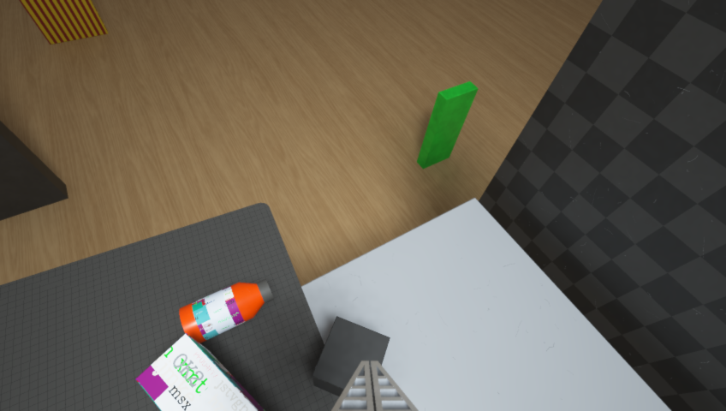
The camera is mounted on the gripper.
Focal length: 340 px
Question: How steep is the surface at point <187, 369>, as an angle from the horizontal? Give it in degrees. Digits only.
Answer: 0

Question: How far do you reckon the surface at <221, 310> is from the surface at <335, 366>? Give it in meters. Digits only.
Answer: 0.160

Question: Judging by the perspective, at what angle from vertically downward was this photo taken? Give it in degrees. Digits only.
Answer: 35

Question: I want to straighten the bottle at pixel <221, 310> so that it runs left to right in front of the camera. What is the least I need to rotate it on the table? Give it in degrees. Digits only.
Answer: 29

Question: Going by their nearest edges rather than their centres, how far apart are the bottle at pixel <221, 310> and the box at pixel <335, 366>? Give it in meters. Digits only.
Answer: 0.092

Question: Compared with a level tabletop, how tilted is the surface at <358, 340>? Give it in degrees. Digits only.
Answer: 0

